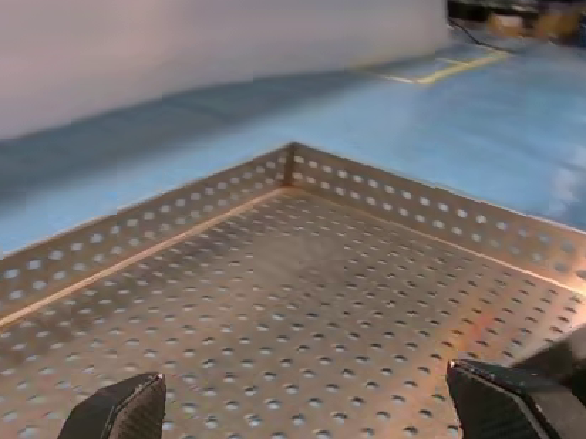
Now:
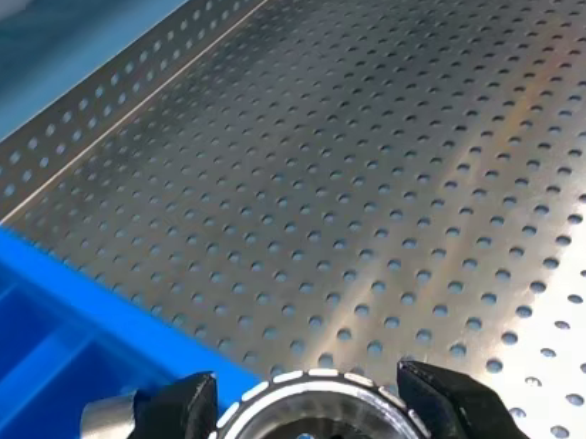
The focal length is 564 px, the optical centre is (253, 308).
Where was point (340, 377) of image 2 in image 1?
moved
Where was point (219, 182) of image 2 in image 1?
hidden
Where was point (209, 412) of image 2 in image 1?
on the gripper
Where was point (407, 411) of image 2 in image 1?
on the gripper
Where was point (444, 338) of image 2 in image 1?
out of view
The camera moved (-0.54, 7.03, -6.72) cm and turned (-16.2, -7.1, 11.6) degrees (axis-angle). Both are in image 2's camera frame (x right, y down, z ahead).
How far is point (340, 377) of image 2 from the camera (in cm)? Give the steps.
In image 1: it moved, so can't triangulate
Depth ≈ 9.2 cm
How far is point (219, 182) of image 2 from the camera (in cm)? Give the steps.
In image 1: hidden, so can't triangulate
Depth ≈ 38.4 cm
